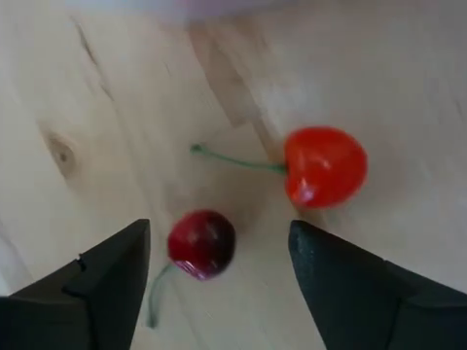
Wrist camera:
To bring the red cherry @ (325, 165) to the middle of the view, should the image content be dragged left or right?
left
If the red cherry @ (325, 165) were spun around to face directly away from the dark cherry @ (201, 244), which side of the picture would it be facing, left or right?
right
